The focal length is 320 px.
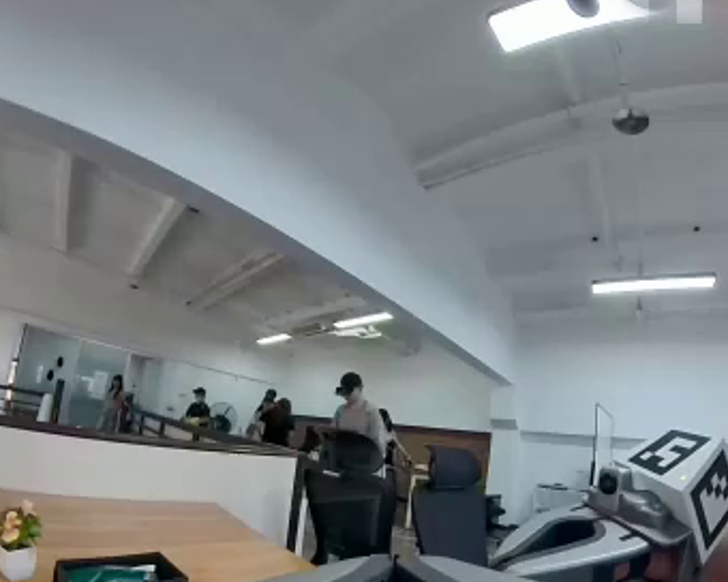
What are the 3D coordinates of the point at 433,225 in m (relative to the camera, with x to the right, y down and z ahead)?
(0.652, -0.638, 3.143)

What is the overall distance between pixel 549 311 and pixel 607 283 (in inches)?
56.45

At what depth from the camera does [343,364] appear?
18.733 ft

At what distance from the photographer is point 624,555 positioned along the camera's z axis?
0.116 metres

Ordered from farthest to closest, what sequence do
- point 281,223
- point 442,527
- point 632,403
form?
point 632,403 > point 281,223 > point 442,527

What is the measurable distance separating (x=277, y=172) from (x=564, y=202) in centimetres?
258.6

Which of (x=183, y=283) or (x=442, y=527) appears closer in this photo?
(x=442, y=527)

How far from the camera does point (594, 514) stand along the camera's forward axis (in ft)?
0.565

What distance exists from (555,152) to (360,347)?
4405mm

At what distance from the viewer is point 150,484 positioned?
1008mm

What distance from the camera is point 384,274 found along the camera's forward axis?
2459 millimetres

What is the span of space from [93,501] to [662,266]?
5.151m

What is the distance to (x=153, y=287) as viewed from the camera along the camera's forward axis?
5.744 metres

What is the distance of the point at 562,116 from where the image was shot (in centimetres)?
221.7

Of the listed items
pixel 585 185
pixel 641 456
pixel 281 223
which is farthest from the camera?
pixel 585 185

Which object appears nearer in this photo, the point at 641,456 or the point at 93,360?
the point at 641,456

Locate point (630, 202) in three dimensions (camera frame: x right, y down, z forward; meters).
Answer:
(2.470, -1.013, 2.628)

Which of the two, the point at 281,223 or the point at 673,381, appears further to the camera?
the point at 673,381

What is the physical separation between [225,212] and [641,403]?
4752 mm

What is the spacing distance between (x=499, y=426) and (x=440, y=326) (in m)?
2.290

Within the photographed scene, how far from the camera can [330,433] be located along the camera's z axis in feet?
3.846

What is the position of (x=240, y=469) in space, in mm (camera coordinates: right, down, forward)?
(-602, 806, 1310)

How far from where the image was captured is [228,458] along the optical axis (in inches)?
50.42
